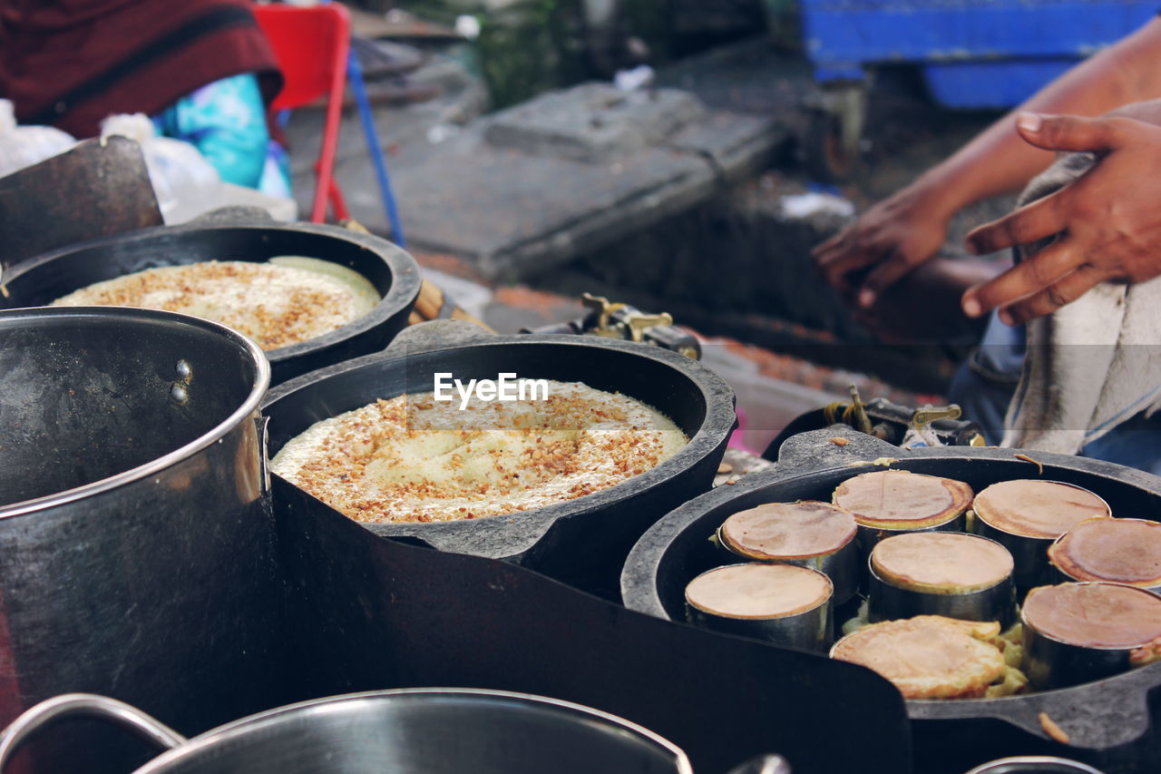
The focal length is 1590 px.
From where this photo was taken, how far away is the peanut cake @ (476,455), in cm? 85.0 centimetres
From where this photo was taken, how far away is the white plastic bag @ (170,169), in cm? 123.2 centimetres
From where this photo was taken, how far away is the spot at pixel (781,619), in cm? 66.7 centimetres
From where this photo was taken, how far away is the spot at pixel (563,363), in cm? 91.8 centimetres
